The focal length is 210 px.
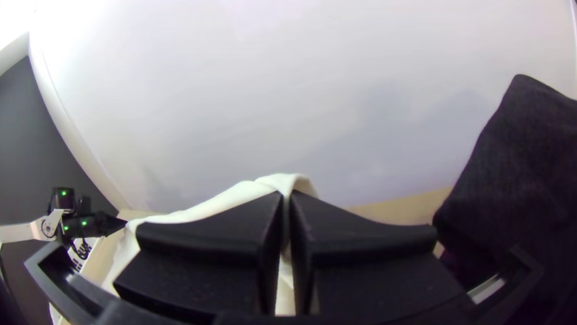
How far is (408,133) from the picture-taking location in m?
0.327

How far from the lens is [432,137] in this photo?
31.9cm

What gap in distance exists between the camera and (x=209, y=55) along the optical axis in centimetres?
30.8

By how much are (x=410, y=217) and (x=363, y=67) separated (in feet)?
0.724

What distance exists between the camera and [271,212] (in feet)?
0.223

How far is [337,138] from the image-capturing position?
0.364 meters

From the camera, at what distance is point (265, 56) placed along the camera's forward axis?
29.6 centimetres

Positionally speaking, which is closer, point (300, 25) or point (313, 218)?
point (313, 218)

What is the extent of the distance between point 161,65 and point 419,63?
1.517ft

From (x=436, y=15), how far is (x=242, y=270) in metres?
0.354

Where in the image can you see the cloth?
(239, 192)

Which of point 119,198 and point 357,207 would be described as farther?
point 119,198

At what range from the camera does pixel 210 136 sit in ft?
1.395

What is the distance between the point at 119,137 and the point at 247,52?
53.4 cm

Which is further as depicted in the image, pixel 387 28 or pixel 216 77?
pixel 216 77

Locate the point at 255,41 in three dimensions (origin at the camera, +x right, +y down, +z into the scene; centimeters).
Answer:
(-5.0, -18.2, 28.1)

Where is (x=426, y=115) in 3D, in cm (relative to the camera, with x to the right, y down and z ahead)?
(23.5, -7.3, 29.8)

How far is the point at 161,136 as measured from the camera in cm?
46.1
